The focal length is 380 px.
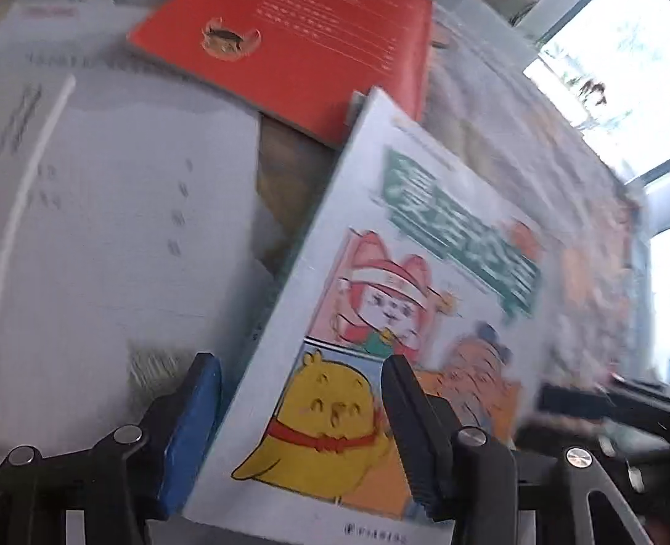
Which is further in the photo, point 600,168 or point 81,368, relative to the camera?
point 600,168

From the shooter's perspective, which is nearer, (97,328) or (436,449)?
(436,449)

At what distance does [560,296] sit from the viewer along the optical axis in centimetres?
21.3

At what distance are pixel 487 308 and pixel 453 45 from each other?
8.35 inches

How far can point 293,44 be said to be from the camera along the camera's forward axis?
17.7 centimetres

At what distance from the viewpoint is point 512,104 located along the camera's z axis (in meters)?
0.261

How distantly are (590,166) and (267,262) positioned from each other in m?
0.332

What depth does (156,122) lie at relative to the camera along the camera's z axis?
0.137 metres

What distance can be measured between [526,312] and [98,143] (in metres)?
0.223

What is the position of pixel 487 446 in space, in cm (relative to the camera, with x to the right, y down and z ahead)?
(3.4, 3.7, 7.2)

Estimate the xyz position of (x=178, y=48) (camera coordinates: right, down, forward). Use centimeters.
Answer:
(-7.3, -10.7, 14.7)

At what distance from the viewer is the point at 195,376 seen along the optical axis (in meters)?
0.097

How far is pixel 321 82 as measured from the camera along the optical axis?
0.174 meters

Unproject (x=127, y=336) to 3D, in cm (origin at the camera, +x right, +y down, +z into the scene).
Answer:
(-6.8, 2.2, 11.2)

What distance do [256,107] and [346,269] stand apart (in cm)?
8.4

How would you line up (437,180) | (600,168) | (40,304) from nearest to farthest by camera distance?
(40,304), (437,180), (600,168)

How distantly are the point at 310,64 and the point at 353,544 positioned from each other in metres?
0.218

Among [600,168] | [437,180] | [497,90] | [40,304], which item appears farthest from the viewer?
[600,168]

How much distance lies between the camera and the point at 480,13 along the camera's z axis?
32.1cm

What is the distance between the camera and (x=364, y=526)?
11.8cm

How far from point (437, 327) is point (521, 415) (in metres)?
0.078

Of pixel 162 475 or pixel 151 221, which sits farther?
pixel 151 221

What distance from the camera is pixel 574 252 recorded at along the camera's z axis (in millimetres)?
236
